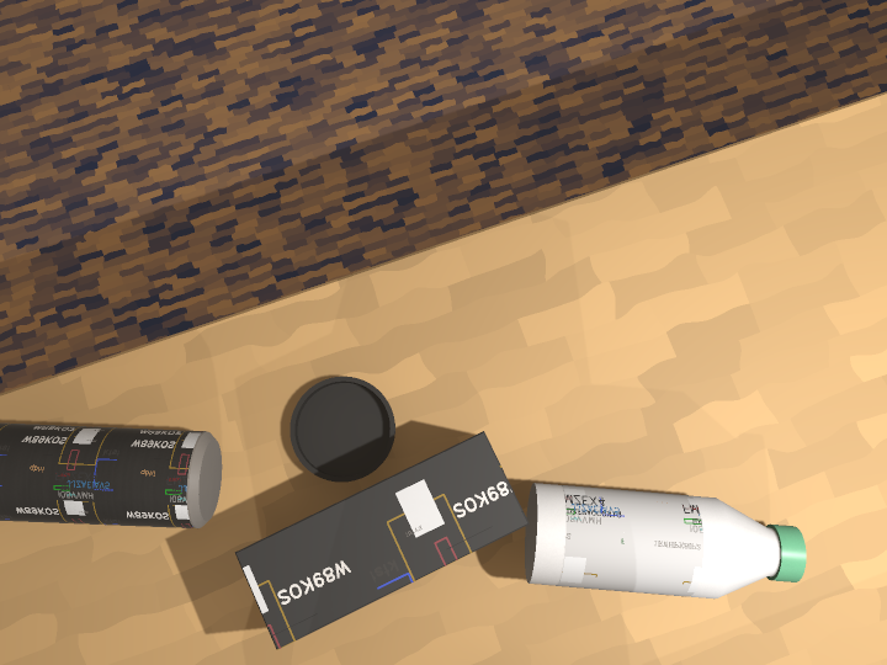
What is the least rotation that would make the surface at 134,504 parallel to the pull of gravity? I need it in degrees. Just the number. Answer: 59
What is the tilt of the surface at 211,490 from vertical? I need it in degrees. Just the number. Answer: 0
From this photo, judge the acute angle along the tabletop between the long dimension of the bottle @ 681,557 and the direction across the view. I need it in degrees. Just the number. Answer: 5
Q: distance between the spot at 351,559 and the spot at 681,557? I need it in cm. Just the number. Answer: 17.0
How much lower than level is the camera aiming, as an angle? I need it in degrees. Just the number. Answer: 81
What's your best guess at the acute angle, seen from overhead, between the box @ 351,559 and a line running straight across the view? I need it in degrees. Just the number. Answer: 26
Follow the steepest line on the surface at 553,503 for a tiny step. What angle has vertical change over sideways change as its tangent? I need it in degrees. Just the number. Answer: 42
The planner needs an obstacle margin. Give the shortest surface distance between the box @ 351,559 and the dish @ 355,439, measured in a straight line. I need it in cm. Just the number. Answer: 0.7
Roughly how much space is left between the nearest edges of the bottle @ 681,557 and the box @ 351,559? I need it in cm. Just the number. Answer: 0.5
